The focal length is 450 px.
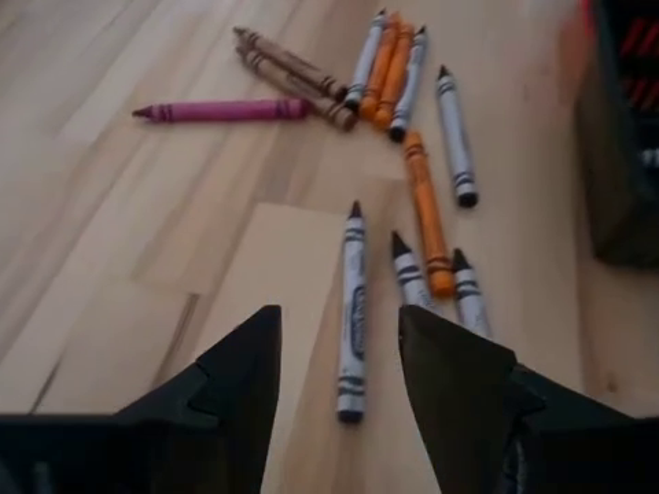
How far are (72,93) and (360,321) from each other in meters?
0.21

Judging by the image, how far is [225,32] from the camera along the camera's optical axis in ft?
0.90

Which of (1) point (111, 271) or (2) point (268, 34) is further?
(2) point (268, 34)

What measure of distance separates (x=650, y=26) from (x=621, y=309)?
119 mm

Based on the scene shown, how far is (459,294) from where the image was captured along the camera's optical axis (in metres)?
0.17

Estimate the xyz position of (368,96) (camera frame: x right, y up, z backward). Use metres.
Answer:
(0.019, 0.076, -0.226)

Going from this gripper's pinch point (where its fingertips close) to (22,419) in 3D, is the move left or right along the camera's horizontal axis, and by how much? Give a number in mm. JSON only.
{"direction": "left", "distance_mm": 29}

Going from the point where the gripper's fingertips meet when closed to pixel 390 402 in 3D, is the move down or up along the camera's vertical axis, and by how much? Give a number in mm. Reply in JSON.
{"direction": "down", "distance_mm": 33}

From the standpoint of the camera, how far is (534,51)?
0.840 ft

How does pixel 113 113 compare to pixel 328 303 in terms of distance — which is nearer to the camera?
pixel 328 303

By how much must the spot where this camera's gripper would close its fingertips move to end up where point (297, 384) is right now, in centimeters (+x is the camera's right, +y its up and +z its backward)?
(-1.6, -2.9, -4.7)

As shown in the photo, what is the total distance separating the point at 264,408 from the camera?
78mm

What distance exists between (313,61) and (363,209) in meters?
0.11

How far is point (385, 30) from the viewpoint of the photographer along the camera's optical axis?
259mm

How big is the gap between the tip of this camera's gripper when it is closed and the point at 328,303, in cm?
6.4

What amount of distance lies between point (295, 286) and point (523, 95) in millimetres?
160

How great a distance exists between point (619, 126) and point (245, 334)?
13.9 cm

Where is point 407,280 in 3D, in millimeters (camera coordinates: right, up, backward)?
(29, -13, -172)

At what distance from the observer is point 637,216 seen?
14.2cm

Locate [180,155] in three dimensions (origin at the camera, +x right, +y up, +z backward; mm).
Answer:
(-74, 45, -217)

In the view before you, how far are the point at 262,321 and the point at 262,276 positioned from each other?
3.55 inches

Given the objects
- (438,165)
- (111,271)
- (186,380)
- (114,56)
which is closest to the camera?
(186,380)

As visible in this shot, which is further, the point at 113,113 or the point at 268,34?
the point at 268,34

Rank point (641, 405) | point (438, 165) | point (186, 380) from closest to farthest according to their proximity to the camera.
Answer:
point (186, 380)
point (641, 405)
point (438, 165)

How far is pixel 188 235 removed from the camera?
0.19m

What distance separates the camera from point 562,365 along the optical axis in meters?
0.16

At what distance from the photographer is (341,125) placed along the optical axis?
8.74 inches
